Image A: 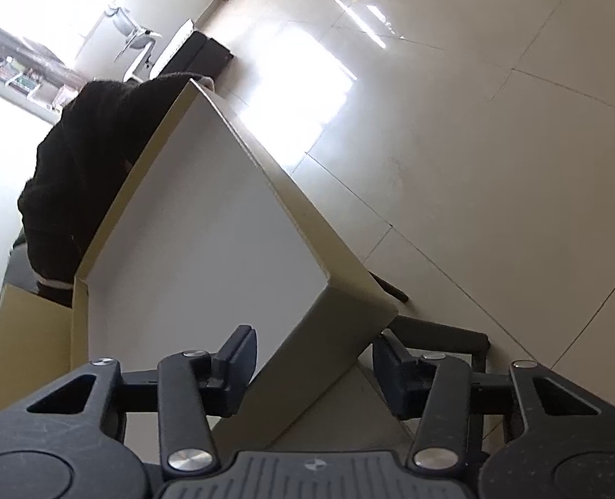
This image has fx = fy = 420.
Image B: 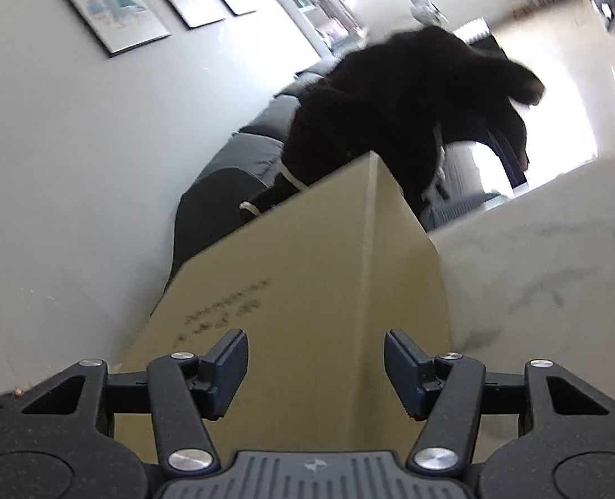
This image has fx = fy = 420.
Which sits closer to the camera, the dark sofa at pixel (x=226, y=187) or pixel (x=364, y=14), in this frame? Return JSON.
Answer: {"value": "dark sofa at pixel (x=226, y=187)"}
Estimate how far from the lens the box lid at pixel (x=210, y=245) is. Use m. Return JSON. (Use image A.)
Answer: {"value_m": 0.2}
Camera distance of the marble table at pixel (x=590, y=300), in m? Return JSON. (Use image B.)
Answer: {"value_m": 0.2}
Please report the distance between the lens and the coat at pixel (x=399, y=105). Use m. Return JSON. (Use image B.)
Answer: {"value_m": 0.8}
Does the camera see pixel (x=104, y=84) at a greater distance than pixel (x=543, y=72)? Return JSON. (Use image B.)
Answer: {"value": false}
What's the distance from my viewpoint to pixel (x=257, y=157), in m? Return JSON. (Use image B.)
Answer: {"value_m": 1.7}
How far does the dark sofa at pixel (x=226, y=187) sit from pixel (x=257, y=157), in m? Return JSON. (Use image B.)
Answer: {"value_m": 0.5}
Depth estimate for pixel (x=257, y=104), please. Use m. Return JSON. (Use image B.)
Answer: {"value_m": 2.2}
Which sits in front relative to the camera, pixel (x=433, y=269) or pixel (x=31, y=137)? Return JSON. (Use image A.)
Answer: {"value": "pixel (x=433, y=269)"}
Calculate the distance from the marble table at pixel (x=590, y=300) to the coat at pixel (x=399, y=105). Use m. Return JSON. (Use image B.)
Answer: {"value_m": 0.7}
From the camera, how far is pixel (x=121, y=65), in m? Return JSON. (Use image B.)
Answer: {"value_m": 1.4}
